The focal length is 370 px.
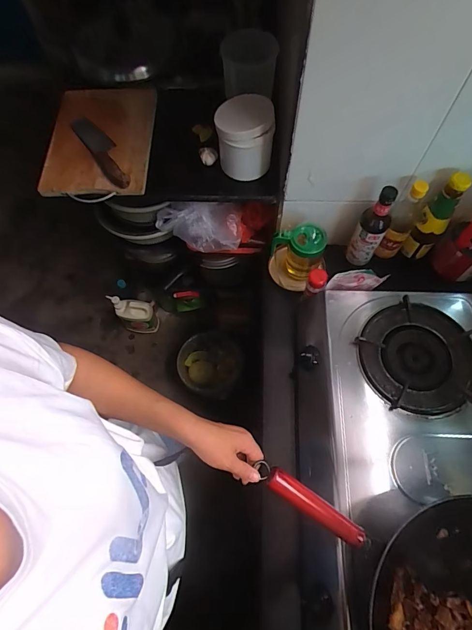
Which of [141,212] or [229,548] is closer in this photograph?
[141,212]

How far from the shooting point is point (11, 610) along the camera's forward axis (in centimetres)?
22.2

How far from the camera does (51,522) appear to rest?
0.26 m

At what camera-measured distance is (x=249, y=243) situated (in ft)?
3.42

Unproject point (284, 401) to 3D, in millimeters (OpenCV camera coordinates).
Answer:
(120, 215, 912)

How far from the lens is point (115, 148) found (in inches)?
35.71

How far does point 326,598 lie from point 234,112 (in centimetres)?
93.3

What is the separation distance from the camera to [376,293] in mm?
812

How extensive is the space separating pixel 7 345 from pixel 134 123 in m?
0.85

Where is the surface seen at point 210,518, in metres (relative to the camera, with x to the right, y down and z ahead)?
(-0.087, 0.697, 1.258)

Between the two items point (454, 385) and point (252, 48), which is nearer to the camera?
point (454, 385)

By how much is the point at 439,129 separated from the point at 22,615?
846 millimetres

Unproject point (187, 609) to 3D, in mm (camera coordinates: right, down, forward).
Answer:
(-146, 883, 1100)

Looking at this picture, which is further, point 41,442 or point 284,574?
point 284,574

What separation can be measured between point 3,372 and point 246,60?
833 millimetres

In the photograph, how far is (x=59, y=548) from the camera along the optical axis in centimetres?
26.1

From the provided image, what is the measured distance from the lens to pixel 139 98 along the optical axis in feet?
3.27

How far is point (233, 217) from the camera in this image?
967 mm

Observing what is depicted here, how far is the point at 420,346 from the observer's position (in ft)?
2.48

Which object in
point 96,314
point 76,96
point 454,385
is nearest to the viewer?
point 454,385

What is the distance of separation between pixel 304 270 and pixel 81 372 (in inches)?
24.03

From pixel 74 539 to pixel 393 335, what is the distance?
0.70 m

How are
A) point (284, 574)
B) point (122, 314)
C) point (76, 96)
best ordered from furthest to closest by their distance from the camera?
point (122, 314)
point (284, 574)
point (76, 96)
